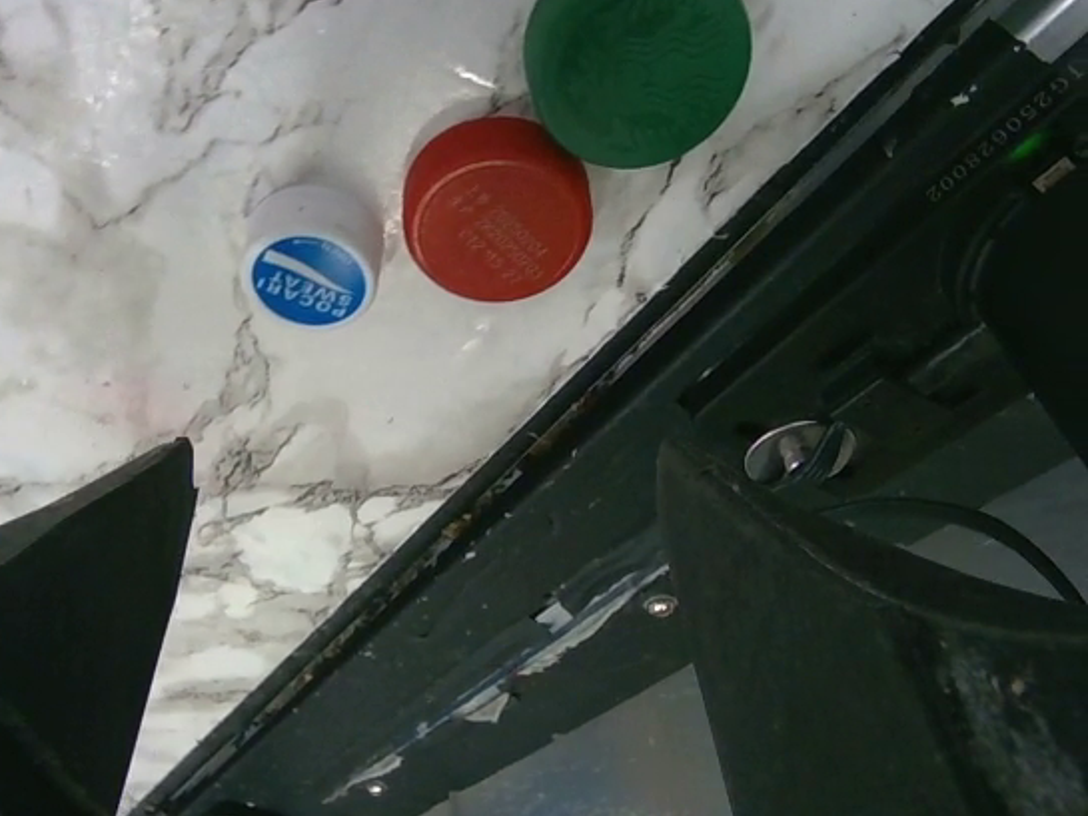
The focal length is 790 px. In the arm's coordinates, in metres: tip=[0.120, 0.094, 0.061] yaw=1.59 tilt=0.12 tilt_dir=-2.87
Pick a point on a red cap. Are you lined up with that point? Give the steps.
Red cap: pixel (500, 210)
Spot straight below the gripper: (437, 289)
Error right in the image ≈ 0.014 m
Error up in the image ≈ 0.030 m
Image right, in the arm's axes = (cos(yaw), sin(yaw)) = (cos(1.59), sin(1.59)) = (-0.019, 1.000)
Image up, in the arm's axes = (-sin(yaw), cos(yaw)) = (-1.000, -0.019)
Move = error right × image right + error up × image up = 0.014 × (-0.019, 1.000) + 0.030 × (-1.000, -0.019) = (-0.030, 0.013) m
New position = tip + move = (0.120, 0.094) + (-0.030, 0.013) = (0.090, 0.107) m
Length of the move = √((-0.030)² + 0.013²) = 0.033 m
Lined up (within 0.02 m)? 0.033 ≥ 0.02, so no
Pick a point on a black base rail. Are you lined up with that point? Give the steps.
Black base rail: pixel (619, 453)
Spot straight below the gripper: (437, 289)
Error right in the image ≈ 0.052 m
Error up in the image ≈ -0.066 m
Image right, in the arm's axes = (cos(yaw), sin(yaw)) = (cos(1.59), sin(1.59)) = (-0.019, 1.000)
Image up, in the arm's axes = (-sin(yaw), cos(yaw)) = (-1.000, -0.019)
Move = error right × image right + error up × image up = 0.052 × (-0.019, 1.000) + (-0.066) × (-1.000, -0.019) = (0.065, 0.053) m
New position = tip + move = (0.120, 0.094) + (0.065, 0.053) = (0.185, 0.147) m
Length of the move = √(0.065² + 0.053²) = 0.084 m
Lined up (within 0.02 m)? 0.084 ≥ 0.02, so no
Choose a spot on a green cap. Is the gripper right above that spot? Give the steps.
Green cap: pixel (639, 46)
Spot straight below the gripper: (437, 289)
Error right in the image ≈ 0.038 m
Error up in the image ≈ 0.062 m
Image right, in the arm's axes = (cos(yaw), sin(yaw)) = (cos(1.59), sin(1.59)) = (-0.019, 1.000)
Image up, in the arm's axes = (-sin(yaw), cos(yaw)) = (-1.000, -0.019)
Move = error right × image right + error up × image up = 0.038 × (-0.019, 1.000) + 0.062 × (-1.000, -0.019) = (-0.063, 0.037) m
New position = tip + move = (0.120, 0.094) + (-0.063, 0.037) = (0.057, 0.131) m
Length of the move = √((-0.063)² + 0.037²) = 0.073 m
Lined up (within 0.02 m)? 0.073 ≥ 0.02, so no
